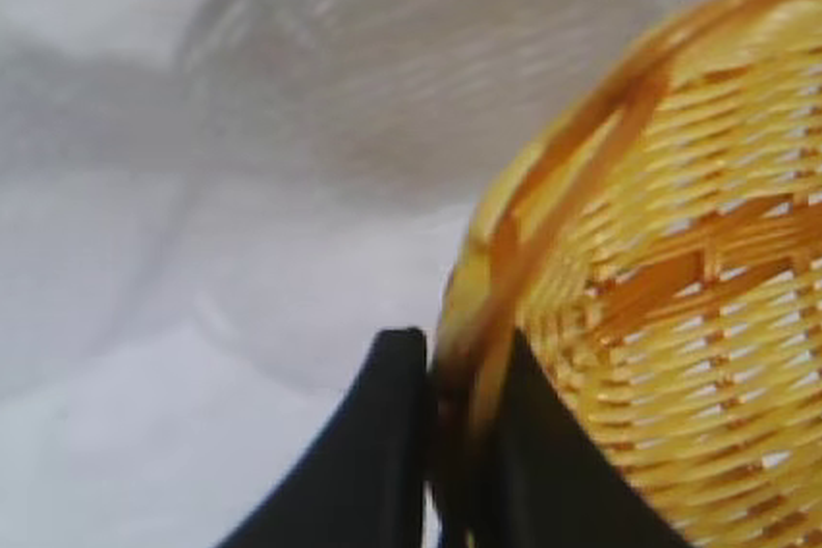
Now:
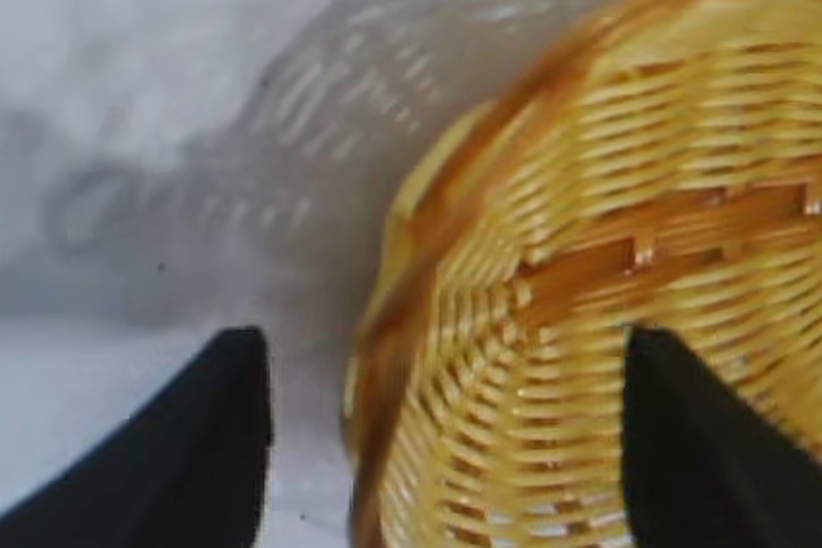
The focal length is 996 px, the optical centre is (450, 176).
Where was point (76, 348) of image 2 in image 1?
[98, 302]
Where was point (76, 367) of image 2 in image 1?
[102, 315]
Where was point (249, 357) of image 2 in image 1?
on the gripper
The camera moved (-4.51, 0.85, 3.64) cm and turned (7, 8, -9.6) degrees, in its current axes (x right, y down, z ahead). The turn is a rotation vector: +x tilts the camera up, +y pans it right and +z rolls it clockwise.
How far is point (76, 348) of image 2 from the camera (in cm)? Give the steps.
In image 1: (98, 302)
Lens distortion: small
Corrected for the turn = (98, 302) rotated by (-7, -8, 9.6) degrees = (-105, 361)
Shift in x = -105 - 76 = -181 px
Pixels from centre = -105 - 450 = -555 px
Depth = (focal length × move right - pixels from centre × move ahead) / shift = (996 × (-4.51) - (-555) × 3.64) / (-181) = (-4491.96 - (-2020.2)) / (-181) = -2471.76 / (-181) = 13.7 cm
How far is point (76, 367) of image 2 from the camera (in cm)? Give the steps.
In image 1: (102, 315)
Lens distortion: small
Corrected for the turn = (102, 315) rotated by (-7, -8, 9.6) degrees = (-104, 376)
Shift in x = -104 - 76 = -180 px
Pixels from centre = -104 - 450 = -554 px
Depth = (focal length × move right - pixels from centre × move ahead) / shift = (996 × (-4.51) - (-554) × 3.64) / (-180) = (-4491.96 - (-2016.56)) / (-180) = -2475.4 / (-180) = 13.8 cm
